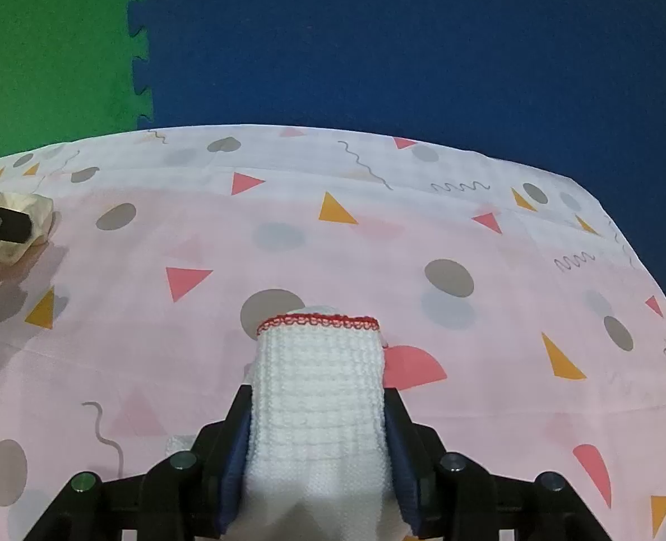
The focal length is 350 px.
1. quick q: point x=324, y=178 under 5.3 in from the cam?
Nope
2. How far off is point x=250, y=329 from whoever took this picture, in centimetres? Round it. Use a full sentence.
Point x=250, y=329 appears at a camera distance of 15 cm.
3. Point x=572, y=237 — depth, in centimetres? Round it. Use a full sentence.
Point x=572, y=237 is at a depth of 26 cm.
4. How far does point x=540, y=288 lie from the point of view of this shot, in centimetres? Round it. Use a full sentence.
Seen from the camera, point x=540, y=288 lies at a depth of 20 cm.
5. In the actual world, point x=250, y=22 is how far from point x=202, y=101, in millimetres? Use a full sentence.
Taking depth into account, point x=250, y=22 and point x=202, y=101 are 102 mm apart.
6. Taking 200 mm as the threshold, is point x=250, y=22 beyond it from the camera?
Yep
